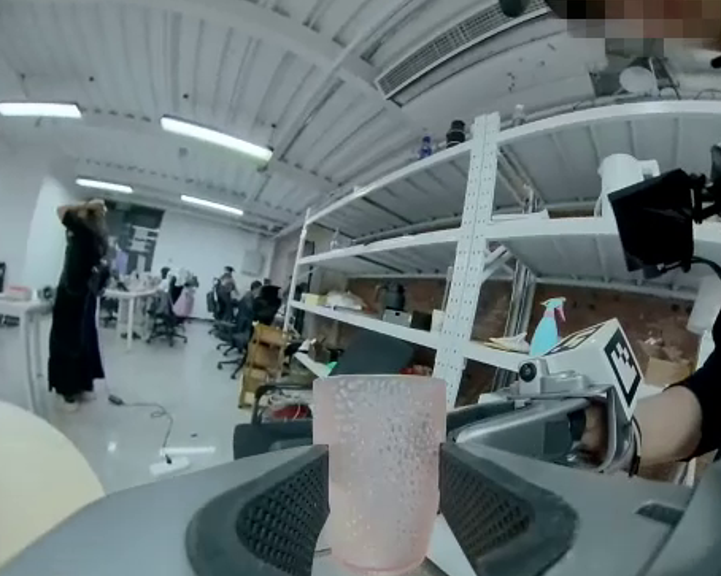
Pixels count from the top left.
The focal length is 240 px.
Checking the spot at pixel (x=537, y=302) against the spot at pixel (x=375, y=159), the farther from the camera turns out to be the spot at pixel (x=375, y=159).
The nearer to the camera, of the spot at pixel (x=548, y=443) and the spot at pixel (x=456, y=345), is the spot at pixel (x=548, y=443).
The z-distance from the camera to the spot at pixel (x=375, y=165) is 3.102 m.
